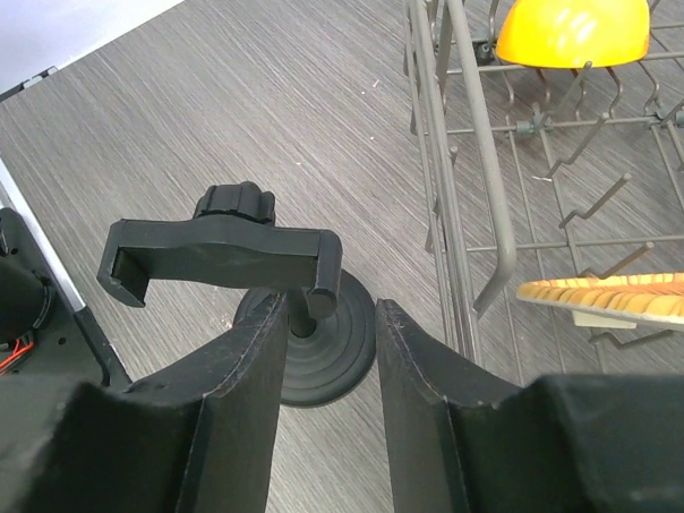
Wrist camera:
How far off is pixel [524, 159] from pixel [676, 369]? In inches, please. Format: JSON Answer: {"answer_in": 7.8}
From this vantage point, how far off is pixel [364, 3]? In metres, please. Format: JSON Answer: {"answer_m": 0.485}
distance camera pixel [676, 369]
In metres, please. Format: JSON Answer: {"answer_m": 0.317}
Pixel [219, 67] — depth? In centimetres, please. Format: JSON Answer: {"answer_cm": 45.8}
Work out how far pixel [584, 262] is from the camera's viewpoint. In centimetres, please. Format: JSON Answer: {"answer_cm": 34.6}
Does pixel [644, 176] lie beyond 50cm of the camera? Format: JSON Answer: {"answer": false}
